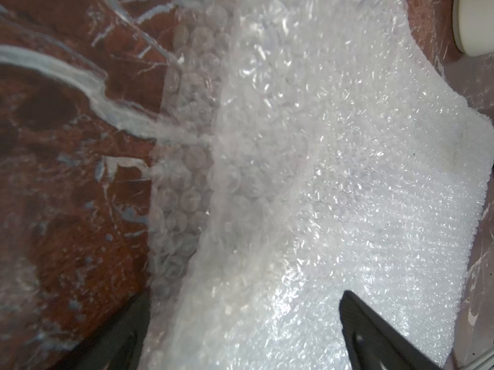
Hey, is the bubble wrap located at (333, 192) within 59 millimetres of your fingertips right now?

no

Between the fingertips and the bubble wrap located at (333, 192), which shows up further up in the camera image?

the bubble wrap located at (333, 192)

